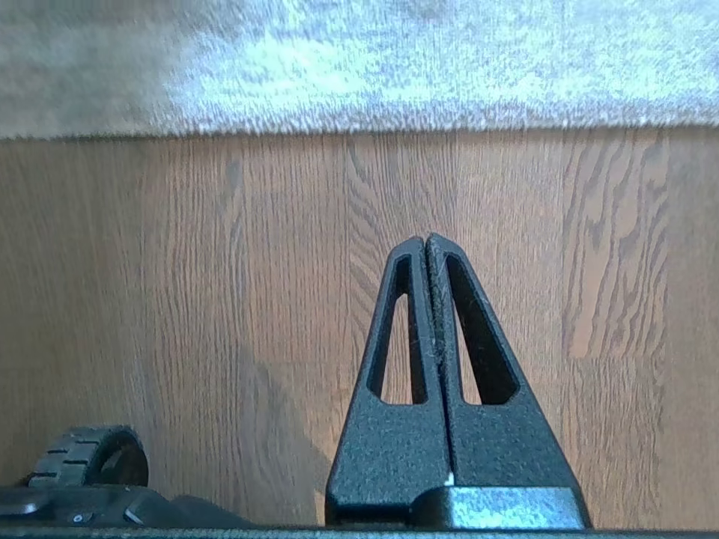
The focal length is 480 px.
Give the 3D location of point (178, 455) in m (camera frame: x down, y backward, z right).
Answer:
(0.227, -0.597, -0.219)

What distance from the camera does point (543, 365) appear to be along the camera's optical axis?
553 mm

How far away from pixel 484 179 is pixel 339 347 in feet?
0.850

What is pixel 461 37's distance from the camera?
21.09 inches

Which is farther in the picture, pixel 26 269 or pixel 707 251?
pixel 26 269

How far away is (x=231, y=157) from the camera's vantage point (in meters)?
0.570

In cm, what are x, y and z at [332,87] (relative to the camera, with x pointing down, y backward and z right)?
(-20.6, -54.9, -3.0)

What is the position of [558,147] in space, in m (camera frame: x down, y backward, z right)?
(-0.140, -0.541, 0.228)

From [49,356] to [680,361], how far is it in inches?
29.72

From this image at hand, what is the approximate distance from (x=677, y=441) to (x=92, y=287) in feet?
2.370

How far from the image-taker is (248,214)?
1.882ft

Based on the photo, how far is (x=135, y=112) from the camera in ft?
1.847

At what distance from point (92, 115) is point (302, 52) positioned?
0.250 m

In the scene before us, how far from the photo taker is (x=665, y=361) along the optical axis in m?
0.546

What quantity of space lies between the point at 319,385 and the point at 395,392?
3.67 inches

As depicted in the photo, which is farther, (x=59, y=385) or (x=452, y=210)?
(x=59, y=385)

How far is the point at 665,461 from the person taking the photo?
0.552 meters

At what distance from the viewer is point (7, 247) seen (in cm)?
59.6

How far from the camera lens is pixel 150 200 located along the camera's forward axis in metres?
0.581

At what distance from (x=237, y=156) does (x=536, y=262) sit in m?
0.368
